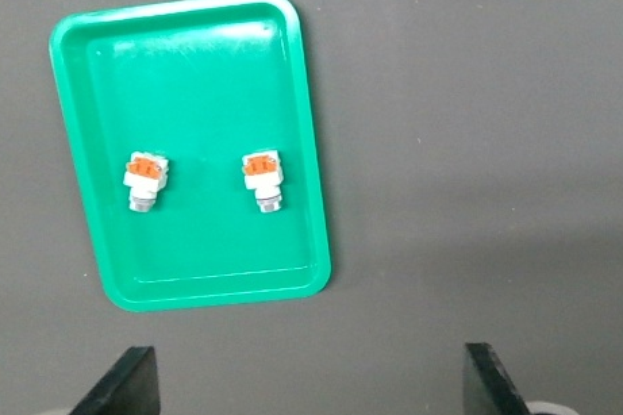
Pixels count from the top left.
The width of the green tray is 26.4 cm.
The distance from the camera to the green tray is 57.2 cm.
